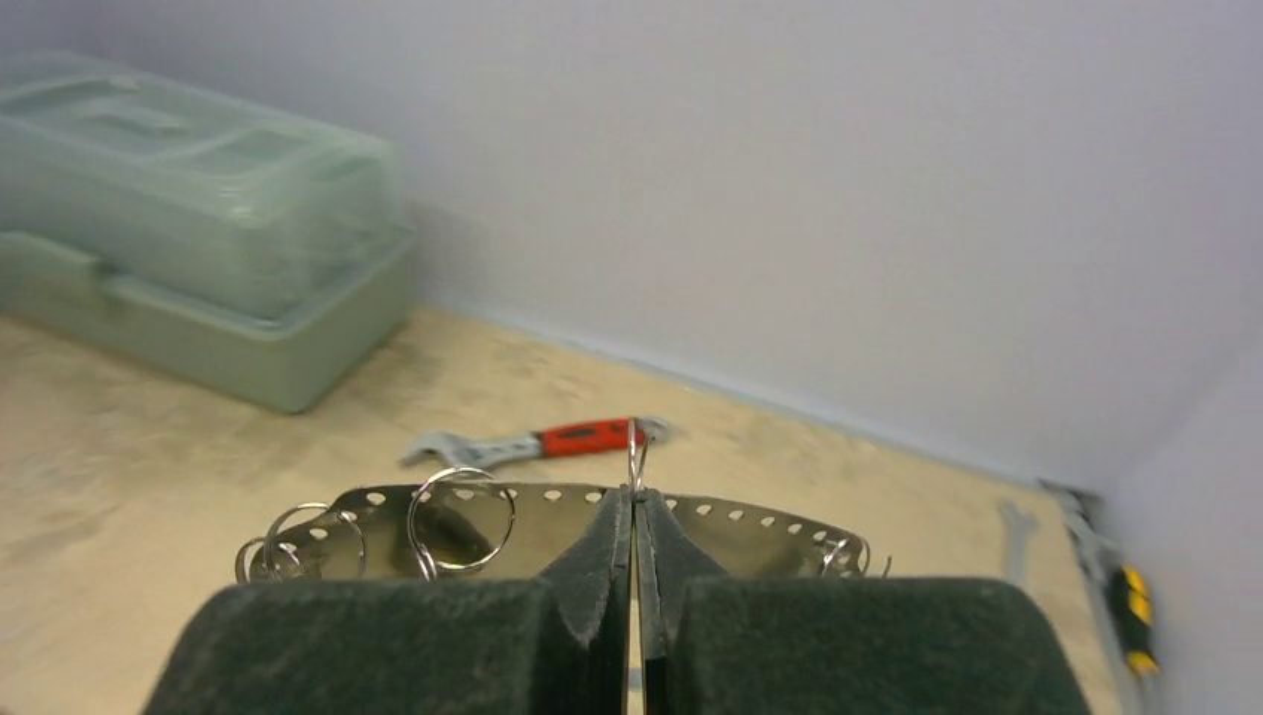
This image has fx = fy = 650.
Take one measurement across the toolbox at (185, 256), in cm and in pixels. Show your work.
Real size: about 26.0 cm
Edge pixels: (155, 363), (230, 98)
Size in the image = sqrt((230 - 155)^2 + (363 - 98)^2) = 275 px
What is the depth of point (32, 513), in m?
0.493
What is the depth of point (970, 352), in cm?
64.7
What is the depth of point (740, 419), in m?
0.701
